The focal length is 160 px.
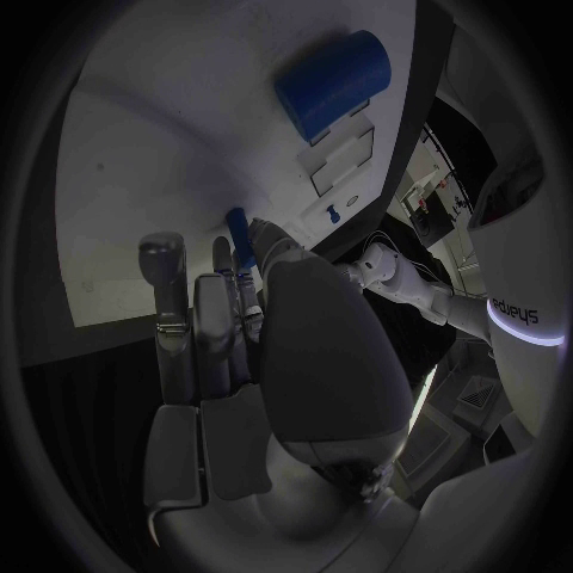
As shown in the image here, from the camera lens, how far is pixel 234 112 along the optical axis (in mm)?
64

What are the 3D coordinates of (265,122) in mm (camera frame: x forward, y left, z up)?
(78, 10, 80)

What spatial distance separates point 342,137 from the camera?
0.325 ft

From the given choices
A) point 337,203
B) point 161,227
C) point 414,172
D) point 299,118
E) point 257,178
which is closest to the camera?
point 299,118

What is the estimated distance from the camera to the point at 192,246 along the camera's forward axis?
118 millimetres

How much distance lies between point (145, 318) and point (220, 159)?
22.1 cm

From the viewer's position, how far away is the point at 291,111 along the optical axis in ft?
0.199

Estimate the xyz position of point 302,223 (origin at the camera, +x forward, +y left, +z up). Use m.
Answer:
(0.220, -0.028, 0.071)

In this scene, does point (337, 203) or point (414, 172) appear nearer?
point (337, 203)

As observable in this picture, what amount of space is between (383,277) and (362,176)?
0.838 ft

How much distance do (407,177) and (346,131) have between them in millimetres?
1406

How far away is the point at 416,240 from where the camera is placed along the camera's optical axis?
102.9 cm

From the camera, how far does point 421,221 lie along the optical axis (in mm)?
1072

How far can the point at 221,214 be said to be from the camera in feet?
0.356

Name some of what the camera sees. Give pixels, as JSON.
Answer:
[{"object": "big blue cylinder", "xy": [333, 84]}]

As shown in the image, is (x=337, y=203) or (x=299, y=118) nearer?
(x=299, y=118)

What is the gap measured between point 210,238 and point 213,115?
3.08 inches

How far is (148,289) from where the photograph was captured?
0.136 m
